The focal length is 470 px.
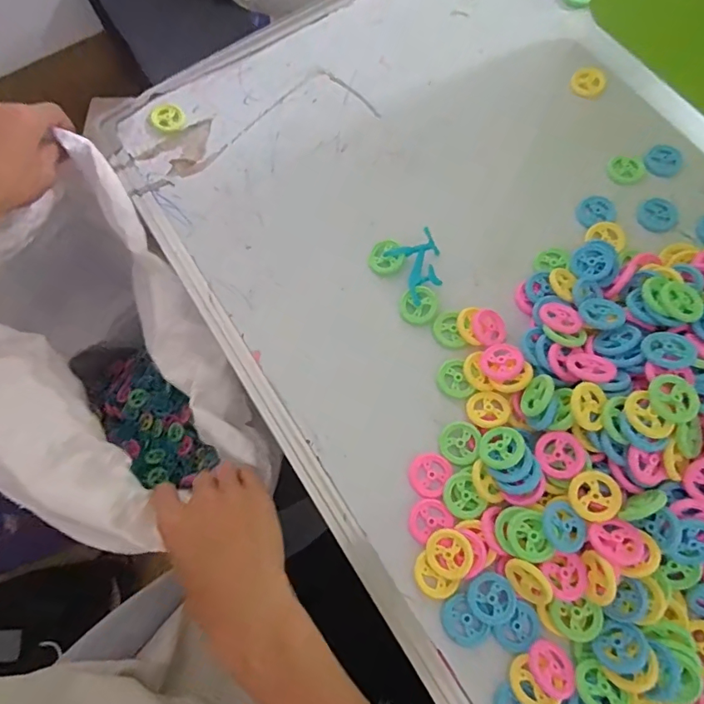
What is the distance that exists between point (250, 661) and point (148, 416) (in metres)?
0.558

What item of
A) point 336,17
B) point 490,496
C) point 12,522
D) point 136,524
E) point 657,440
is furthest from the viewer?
point 12,522

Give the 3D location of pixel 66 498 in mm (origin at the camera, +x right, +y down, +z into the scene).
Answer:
(-209, 107, 342)

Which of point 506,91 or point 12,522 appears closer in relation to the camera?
point 506,91

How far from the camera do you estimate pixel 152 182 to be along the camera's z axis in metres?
0.420

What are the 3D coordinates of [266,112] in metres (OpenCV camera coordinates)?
(-0.080, -0.225, 0.439)

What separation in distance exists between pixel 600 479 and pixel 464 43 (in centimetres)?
41.8

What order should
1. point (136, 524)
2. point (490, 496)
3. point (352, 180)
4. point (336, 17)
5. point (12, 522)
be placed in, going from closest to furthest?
1. point (490, 496)
2. point (136, 524)
3. point (352, 180)
4. point (336, 17)
5. point (12, 522)

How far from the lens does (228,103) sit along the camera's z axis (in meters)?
0.444

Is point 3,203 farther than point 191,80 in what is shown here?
No

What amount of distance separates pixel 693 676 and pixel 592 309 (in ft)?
0.738

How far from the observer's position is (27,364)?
400 millimetres

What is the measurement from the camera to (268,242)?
394 millimetres

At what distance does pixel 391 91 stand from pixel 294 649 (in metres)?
0.453

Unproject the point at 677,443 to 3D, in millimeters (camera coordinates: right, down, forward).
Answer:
(196, 55, 281)

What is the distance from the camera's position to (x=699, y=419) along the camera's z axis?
0.290 meters

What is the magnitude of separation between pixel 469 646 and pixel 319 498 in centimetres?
13.0

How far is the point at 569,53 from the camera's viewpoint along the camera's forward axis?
438 millimetres

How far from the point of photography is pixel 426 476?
323 millimetres

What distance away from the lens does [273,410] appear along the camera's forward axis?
13.59 inches

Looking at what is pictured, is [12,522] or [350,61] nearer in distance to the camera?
[350,61]

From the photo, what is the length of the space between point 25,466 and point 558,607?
0.388 metres

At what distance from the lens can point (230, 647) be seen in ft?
0.828
